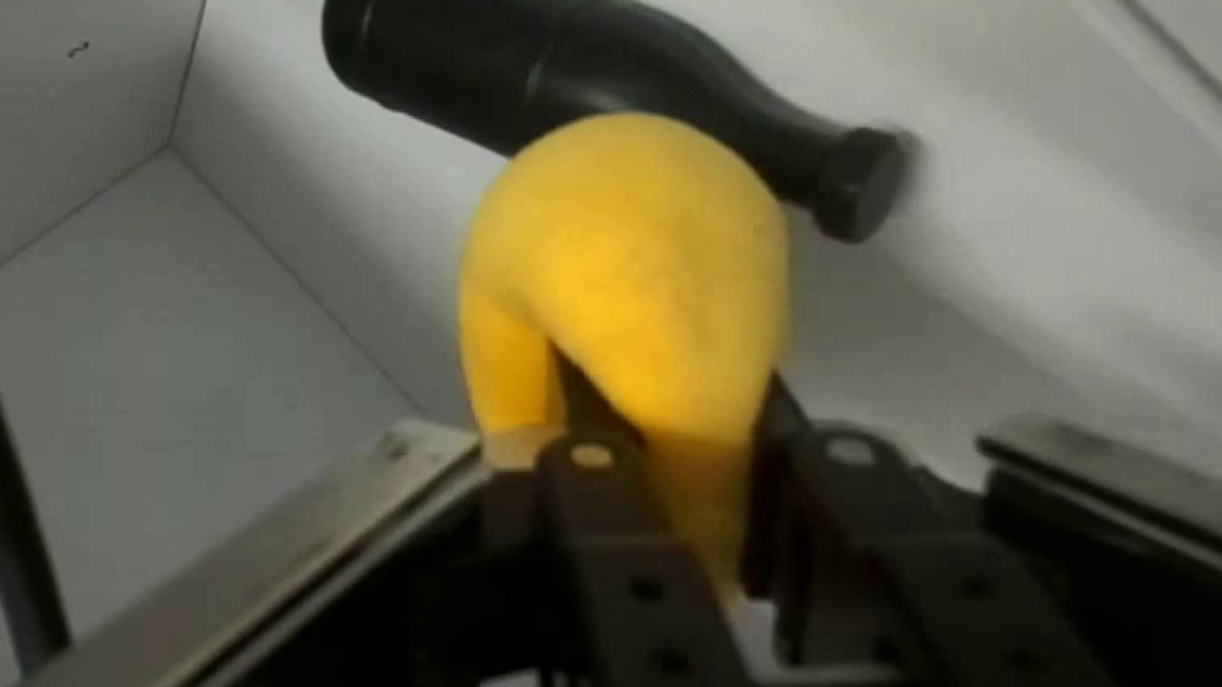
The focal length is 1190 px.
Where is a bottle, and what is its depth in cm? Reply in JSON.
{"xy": [487, 39], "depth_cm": 22.0}
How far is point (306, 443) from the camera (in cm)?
38.1
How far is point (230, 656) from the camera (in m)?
0.098
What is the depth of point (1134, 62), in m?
0.162
